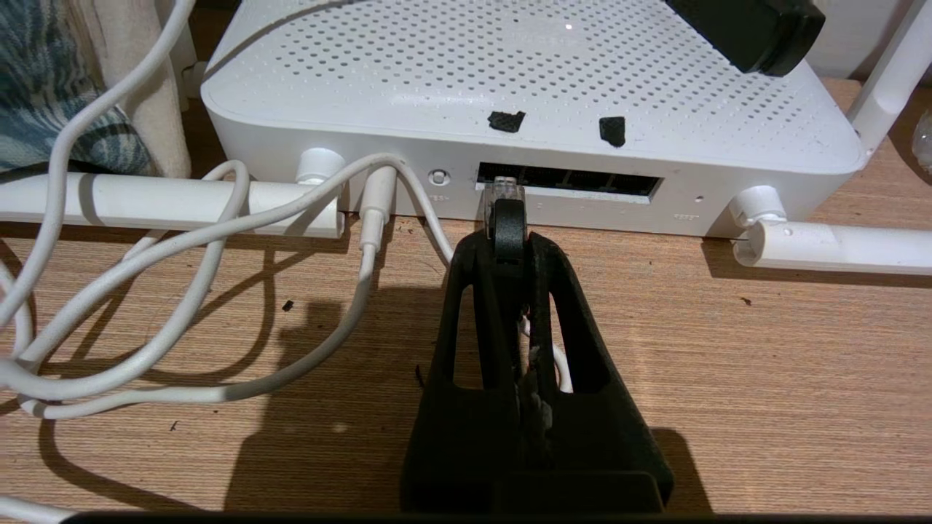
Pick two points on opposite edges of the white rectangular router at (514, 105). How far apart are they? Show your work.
Physical size ≈ 19.7 cm
Endpoints: (203, 84), (854, 130)
Size in the image = sqrt((854 - 203)^2 + (130 - 84)^2) = 653 px
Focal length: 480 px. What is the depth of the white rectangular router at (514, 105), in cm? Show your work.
Distance = focal length * physical size / size in the image = 480 * 19.7 / 653 = 14.5 cm
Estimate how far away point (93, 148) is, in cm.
12.3
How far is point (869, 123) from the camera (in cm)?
16.0
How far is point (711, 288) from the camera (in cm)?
15.2
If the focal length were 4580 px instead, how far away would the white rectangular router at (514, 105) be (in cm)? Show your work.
Distance = focal length * physical size / size in the image = 4580 * 19.7 / 653 = 138.2 cm
